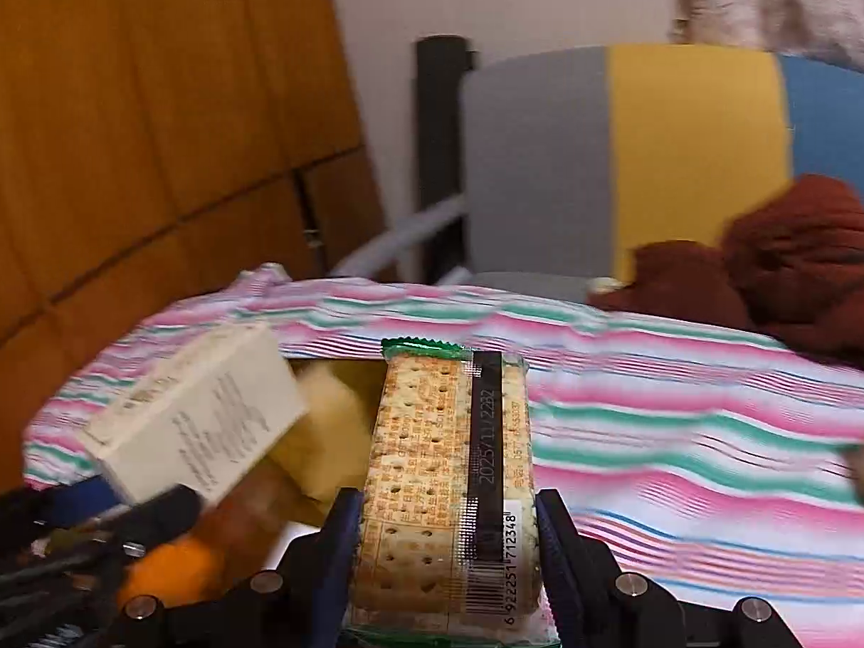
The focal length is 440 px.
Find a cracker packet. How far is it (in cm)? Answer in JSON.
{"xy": [447, 562], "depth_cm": 9.9}
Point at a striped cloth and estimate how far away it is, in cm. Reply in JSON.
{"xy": [692, 446], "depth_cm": 25.3}
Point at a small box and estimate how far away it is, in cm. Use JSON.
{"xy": [209, 408], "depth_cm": 17.2}
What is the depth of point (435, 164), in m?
1.094
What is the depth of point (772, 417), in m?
0.263
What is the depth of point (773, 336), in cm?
34.1
